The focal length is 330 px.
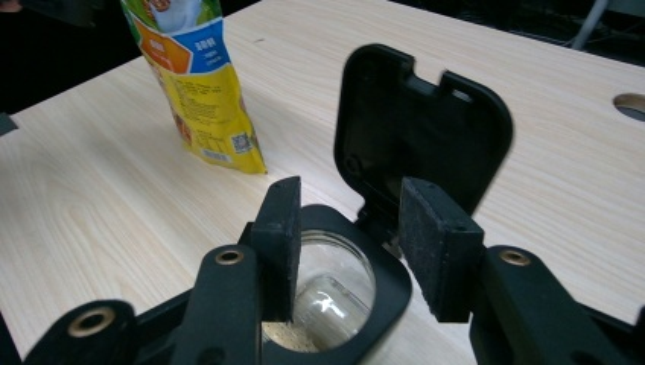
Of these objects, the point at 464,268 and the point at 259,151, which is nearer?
the point at 464,268

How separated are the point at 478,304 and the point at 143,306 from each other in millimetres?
236

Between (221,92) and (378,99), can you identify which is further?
(221,92)

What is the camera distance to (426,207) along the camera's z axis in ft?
0.271

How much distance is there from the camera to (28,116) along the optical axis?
39.1 centimetres

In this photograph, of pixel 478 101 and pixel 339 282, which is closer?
pixel 478 101

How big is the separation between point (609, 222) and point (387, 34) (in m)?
0.350

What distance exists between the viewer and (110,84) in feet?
1.400

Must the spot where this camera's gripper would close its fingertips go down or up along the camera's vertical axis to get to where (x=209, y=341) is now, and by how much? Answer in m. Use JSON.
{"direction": "down", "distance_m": 0.017}

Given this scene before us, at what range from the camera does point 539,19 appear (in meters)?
1.631

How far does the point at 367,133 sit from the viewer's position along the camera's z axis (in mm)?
152

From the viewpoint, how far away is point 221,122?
0.262 metres

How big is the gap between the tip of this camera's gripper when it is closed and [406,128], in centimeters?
4.3

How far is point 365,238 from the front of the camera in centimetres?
16.4

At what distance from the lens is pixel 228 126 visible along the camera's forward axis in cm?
26.6

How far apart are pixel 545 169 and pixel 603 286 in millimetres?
108

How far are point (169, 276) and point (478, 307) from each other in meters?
0.234

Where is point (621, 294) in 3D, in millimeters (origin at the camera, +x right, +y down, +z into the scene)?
(200, 75, 220)

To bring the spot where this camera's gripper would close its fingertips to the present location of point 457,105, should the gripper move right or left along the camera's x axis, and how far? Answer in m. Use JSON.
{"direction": "right", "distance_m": 0.038}

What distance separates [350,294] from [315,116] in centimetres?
20.0

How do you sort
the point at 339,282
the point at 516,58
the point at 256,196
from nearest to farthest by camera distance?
the point at 339,282 → the point at 256,196 → the point at 516,58

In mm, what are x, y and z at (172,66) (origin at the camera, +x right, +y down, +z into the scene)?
(-108, -84, 237)

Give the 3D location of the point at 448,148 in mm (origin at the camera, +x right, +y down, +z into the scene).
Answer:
(47, -13, 123)

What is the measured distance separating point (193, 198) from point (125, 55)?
1.271ft

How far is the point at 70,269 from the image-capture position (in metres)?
0.256

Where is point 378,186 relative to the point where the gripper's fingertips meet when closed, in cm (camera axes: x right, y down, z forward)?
(1.9, -0.4, 4.9)

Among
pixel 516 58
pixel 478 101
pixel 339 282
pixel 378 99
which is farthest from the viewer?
pixel 516 58
